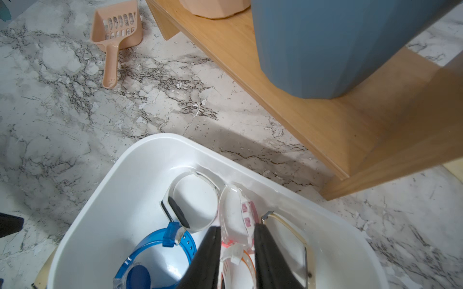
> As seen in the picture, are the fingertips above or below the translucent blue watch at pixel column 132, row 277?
above
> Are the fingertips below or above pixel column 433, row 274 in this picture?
above
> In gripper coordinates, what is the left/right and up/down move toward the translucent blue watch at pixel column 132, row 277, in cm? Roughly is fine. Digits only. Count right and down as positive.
-10, 9
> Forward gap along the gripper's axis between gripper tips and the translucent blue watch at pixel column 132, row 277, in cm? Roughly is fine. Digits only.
2
